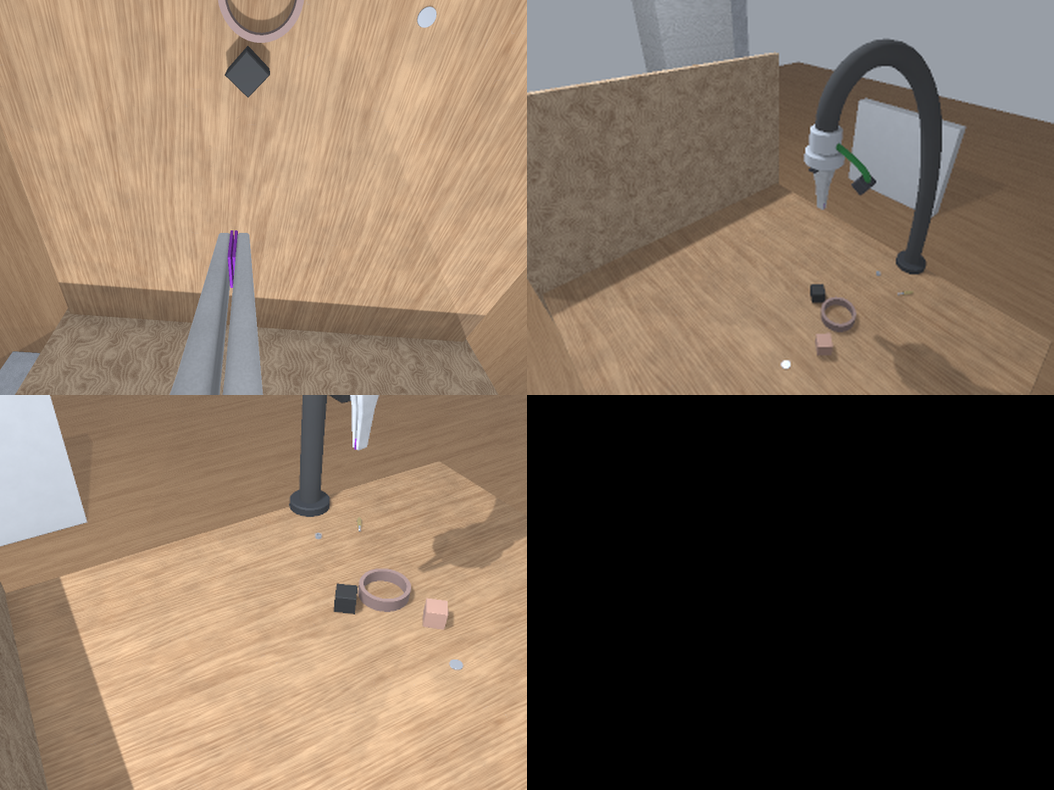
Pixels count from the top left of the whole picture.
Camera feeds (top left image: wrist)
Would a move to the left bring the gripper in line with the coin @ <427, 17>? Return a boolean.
false
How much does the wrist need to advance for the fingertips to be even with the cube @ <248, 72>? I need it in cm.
That'd be 27.4cm.
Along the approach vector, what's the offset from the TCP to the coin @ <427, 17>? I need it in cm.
30.8cm along the approach axis.
